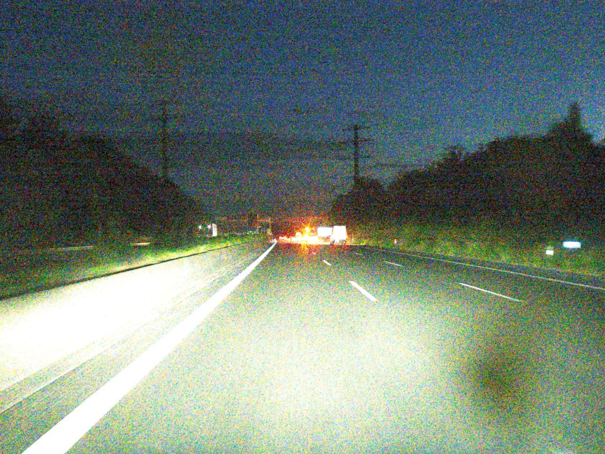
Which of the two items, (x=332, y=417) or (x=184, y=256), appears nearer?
(x=332, y=417)

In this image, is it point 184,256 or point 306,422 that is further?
point 184,256

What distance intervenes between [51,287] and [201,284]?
37.8 ft

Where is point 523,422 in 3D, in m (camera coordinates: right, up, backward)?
(1.81, -1.53, -5.81)

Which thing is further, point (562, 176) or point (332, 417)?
point (562, 176)

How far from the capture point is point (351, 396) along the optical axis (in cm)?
672

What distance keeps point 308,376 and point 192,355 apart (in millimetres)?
1823

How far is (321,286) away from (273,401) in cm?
1415

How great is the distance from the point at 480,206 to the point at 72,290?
59.2 metres

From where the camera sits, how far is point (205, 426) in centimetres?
578

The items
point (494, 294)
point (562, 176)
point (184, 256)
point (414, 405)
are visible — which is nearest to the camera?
point (414, 405)

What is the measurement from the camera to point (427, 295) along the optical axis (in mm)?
17648

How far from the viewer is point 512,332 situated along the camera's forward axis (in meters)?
11.2

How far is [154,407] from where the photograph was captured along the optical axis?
6.21 meters

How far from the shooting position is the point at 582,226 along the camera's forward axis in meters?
40.2

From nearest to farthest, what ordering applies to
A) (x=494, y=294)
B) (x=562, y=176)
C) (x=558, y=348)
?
(x=558, y=348) → (x=494, y=294) → (x=562, y=176)

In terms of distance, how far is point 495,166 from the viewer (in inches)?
2541

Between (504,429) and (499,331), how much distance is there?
19.5 ft

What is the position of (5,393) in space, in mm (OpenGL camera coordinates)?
(-2772, -1480, -6683)

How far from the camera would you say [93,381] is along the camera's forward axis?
288 inches

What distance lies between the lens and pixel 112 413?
6.03m

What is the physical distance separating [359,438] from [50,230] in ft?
257

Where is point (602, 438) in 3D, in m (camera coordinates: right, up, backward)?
(2.31, -1.55, -5.44)
